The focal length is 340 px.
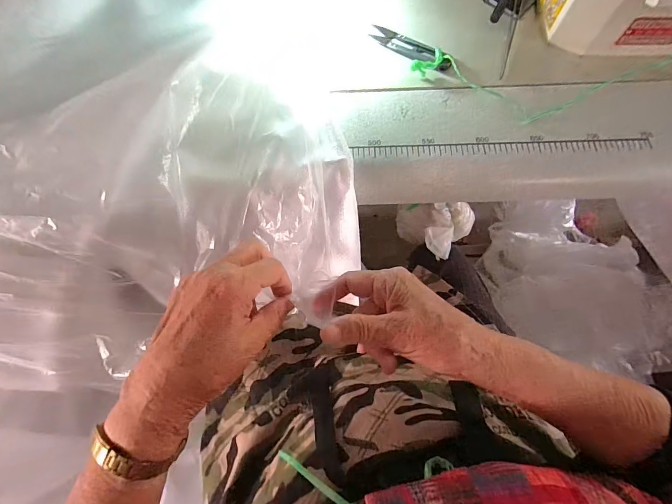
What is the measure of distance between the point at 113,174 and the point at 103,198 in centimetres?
2.1

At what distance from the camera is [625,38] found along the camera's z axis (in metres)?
0.32

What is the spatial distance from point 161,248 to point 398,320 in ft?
0.75

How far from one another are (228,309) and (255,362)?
0.827 ft

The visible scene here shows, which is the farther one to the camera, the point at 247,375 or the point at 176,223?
the point at 247,375

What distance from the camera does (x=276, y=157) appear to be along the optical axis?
30.9 cm

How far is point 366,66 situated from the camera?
34.1cm

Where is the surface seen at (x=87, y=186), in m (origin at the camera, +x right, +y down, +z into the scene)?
(-0.197, -0.052, 0.271)

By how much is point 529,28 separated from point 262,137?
0.999 feet

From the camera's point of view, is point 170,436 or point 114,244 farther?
point 114,244

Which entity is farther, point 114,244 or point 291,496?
point 114,244

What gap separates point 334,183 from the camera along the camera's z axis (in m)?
0.31

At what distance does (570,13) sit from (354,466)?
1.446 feet

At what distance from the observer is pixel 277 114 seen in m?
0.31

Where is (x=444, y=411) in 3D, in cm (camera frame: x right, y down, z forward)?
(9.4, 13.8, 29.5)

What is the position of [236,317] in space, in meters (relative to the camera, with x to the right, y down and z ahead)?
(-0.062, 0.041, 0.213)

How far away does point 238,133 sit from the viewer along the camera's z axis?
30.7 centimetres

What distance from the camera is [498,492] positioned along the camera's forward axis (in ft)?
0.67

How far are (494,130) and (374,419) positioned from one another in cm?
28.2

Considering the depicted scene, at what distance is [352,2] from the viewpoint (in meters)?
0.39

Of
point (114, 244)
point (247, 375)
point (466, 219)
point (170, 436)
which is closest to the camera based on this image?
point (170, 436)

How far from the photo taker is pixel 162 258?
0.33 m

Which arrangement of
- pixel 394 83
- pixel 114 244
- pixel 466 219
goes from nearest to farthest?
pixel 114 244 → pixel 394 83 → pixel 466 219
